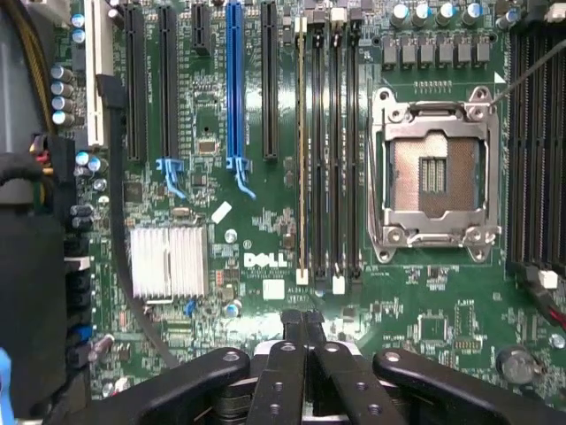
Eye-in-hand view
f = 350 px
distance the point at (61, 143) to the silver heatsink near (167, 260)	93 millimetres
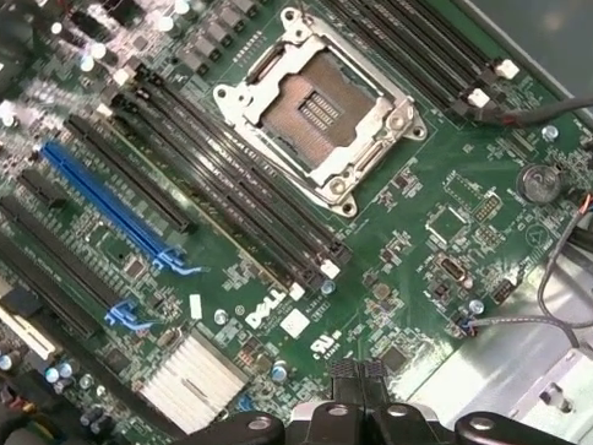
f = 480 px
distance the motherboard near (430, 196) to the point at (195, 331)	151 millimetres
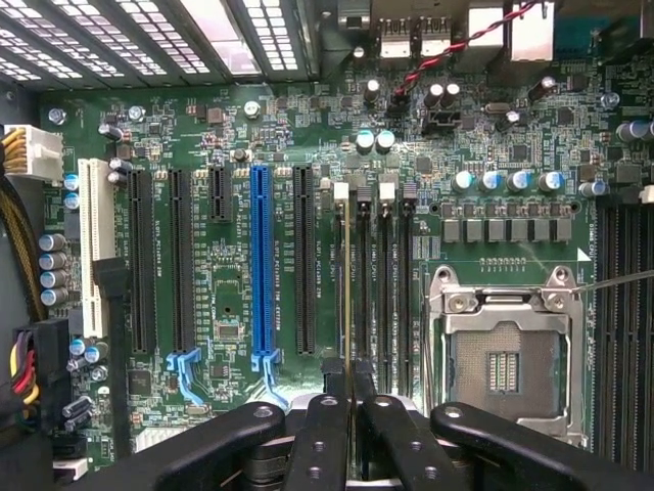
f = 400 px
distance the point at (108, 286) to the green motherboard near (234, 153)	85 millimetres
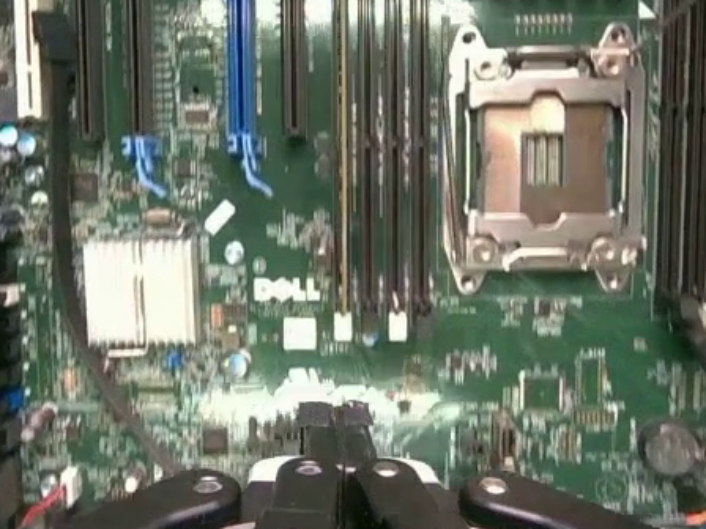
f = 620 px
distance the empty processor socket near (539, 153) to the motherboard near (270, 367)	136 millimetres
